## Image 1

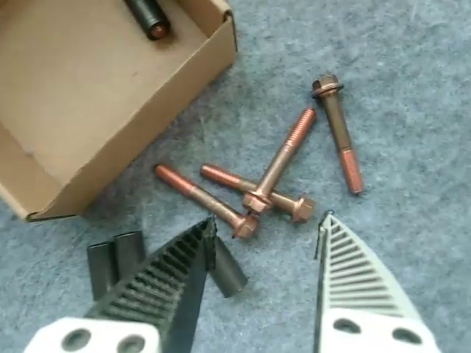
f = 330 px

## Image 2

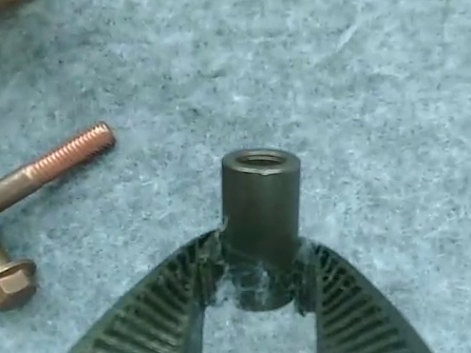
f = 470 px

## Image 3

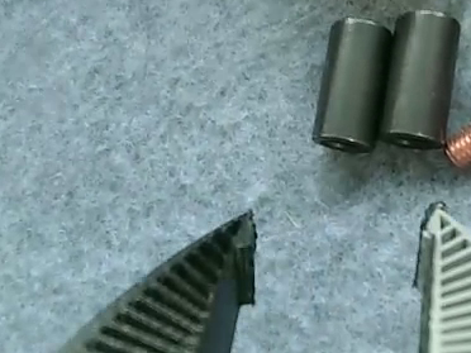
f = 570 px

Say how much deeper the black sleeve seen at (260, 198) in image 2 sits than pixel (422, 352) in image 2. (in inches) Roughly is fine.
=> 1 in
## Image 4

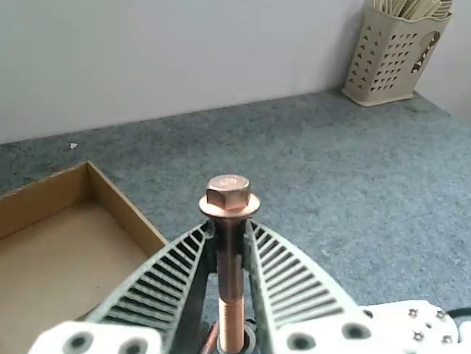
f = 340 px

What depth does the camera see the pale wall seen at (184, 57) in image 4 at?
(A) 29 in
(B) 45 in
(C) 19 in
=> (C)
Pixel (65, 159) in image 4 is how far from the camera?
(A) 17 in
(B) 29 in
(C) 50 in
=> (A)
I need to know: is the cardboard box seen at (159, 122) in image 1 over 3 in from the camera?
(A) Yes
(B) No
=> (A)
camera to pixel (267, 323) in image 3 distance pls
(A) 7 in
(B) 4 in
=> (A)
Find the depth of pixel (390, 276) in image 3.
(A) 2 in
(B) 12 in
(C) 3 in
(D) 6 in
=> (D)
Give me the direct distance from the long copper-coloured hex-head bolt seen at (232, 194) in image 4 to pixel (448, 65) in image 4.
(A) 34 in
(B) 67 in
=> (A)
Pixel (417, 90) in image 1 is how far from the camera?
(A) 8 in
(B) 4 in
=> (A)
